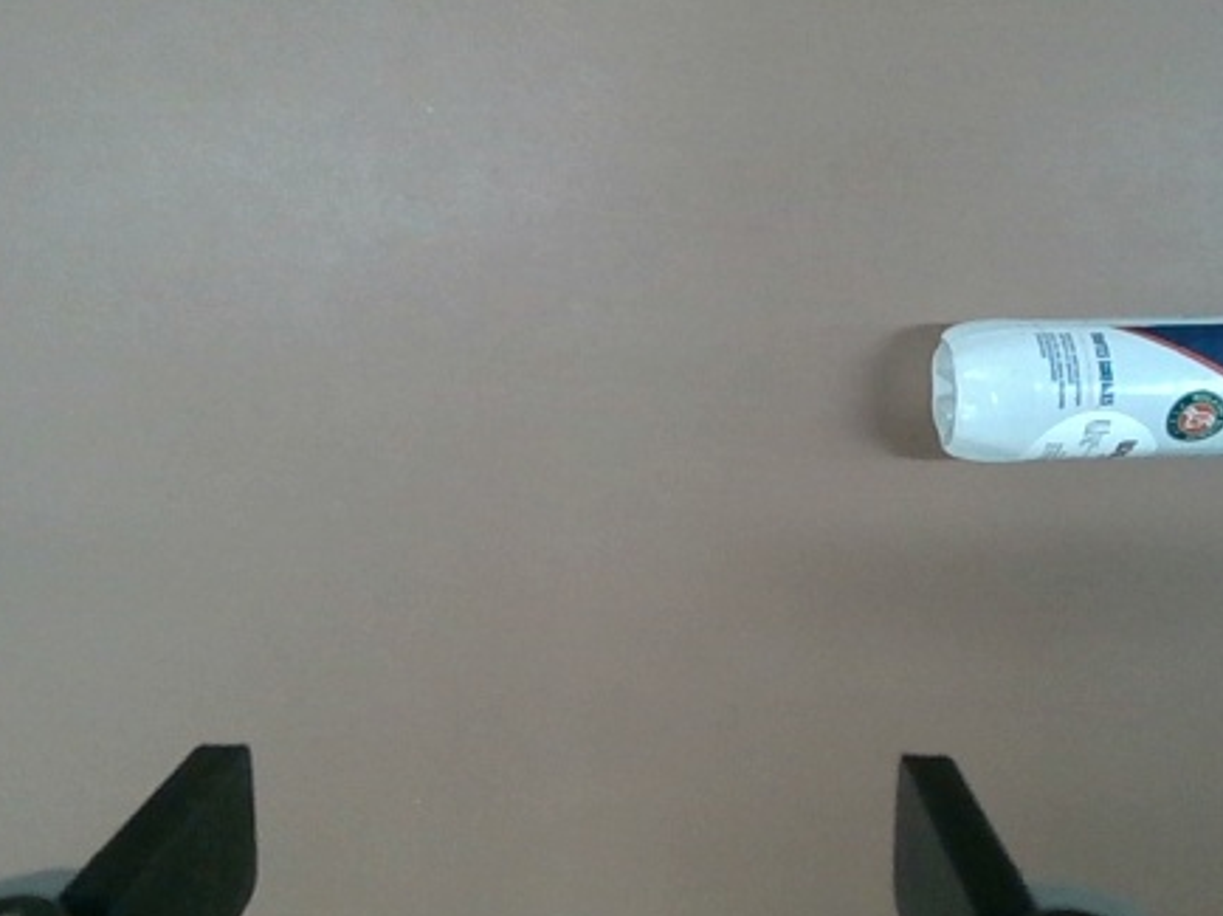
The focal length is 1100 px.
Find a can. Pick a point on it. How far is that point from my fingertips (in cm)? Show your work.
Where the fingertips would meet: pixel (577, 816), depth ≈ 16.4 cm
Can: pixel (1148, 384), depth ≈ 54.2 cm
Forward = object depth - fingertip depth = 54.2 - 16.4 = 37.8 cm
Right of the fingertips ≈ 26.1 cm
Down from the fingertips ≈ -7.2 cm
Straight-line distance = √(forward² + right² + down²) = √(37.8² + 26.1² + (-7.2)²) = 46.5 cm
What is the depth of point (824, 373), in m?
0.623
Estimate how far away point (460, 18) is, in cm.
61.0
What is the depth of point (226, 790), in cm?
14.0
